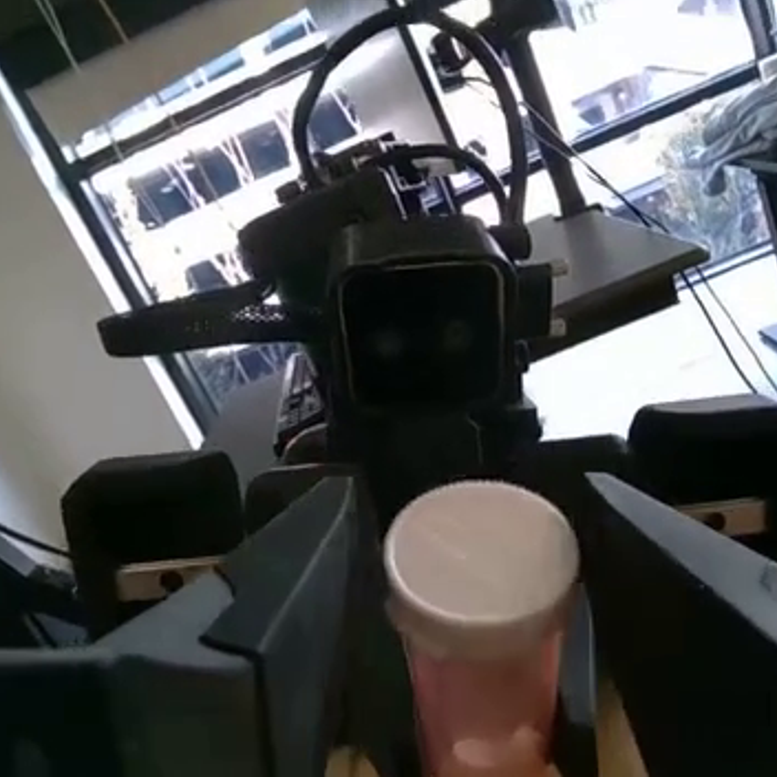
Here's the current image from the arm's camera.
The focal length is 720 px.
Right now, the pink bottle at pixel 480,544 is 1.0 centimeters from the gripper tips.
